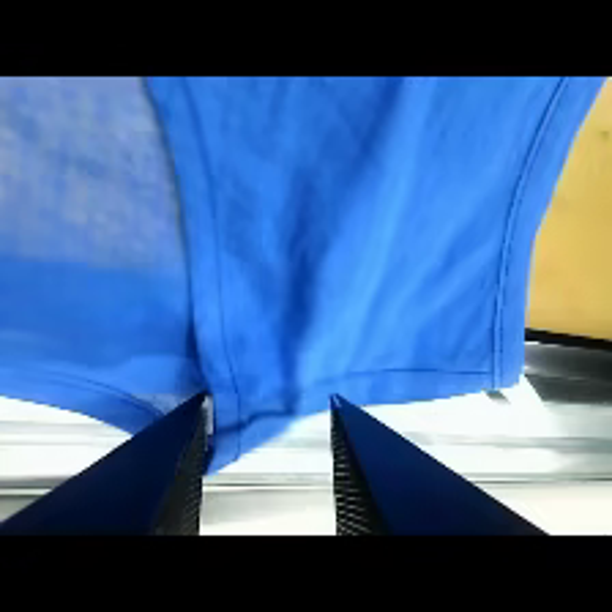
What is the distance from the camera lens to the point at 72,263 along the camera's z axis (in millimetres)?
137

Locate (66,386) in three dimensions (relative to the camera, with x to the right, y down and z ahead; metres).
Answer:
(-0.048, 0.011, 0.151)

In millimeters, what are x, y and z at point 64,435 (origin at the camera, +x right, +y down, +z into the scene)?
(-51, 24, 160)

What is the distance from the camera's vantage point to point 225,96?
12.8 centimetres

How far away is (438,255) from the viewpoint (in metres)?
0.169

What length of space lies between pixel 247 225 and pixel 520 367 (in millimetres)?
107

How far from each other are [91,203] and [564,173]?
0.122 meters

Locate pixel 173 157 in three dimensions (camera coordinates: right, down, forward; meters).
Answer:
(-0.019, -0.039, 0.132)

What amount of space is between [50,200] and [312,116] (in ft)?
0.193

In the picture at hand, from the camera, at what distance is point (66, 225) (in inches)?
5.22

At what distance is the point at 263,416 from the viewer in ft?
0.578

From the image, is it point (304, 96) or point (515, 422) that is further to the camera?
point (515, 422)

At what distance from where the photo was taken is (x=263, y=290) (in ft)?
0.516

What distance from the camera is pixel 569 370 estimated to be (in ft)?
0.688

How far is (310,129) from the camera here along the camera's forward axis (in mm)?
139

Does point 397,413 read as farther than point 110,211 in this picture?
Yes

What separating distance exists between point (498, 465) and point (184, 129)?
0.537 feet

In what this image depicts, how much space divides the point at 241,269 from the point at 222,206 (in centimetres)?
1.7

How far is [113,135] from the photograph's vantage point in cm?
12.6

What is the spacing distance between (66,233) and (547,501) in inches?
8.25
